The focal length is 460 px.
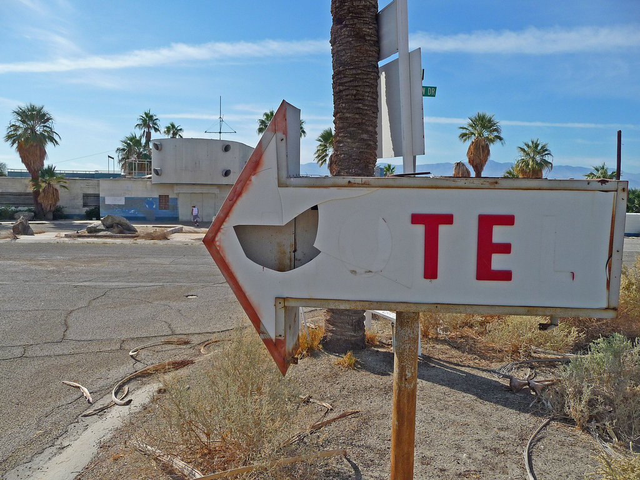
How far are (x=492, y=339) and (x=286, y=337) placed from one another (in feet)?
15.3

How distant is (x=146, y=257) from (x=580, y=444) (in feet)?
49.1

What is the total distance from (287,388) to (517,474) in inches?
68.8

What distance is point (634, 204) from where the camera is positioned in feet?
107

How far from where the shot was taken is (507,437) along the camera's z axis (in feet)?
12.3

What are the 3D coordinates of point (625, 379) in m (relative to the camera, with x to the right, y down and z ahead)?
(2.61, 1.19, 3.92)

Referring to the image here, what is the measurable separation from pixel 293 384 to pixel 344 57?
12.2ft

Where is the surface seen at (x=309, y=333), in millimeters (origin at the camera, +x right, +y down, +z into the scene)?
(-137, 1242, 6117)

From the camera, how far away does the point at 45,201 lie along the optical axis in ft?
116

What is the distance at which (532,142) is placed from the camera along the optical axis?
3114cm

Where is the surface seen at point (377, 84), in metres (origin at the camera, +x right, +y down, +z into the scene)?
(0.67, -1.82, 5.38)

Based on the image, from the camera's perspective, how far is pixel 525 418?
13.3 ft

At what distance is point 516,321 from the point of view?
5.82 m

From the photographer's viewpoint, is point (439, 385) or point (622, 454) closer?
point (622, 454)

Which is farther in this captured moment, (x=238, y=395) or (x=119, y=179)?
(x=119, y=179)

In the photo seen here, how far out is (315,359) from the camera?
5.59m

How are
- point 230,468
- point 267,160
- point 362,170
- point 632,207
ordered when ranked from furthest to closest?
1. point 632,207
2. point 362,170
3. point 230,468
4. point 267,160

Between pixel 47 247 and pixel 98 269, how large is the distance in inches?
281

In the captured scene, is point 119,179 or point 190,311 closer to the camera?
point 190,311

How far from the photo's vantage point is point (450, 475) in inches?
128

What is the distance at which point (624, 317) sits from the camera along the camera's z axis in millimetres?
6539

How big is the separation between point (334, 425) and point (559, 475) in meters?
1.71

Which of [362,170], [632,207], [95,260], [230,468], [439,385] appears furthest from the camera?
[632,207]
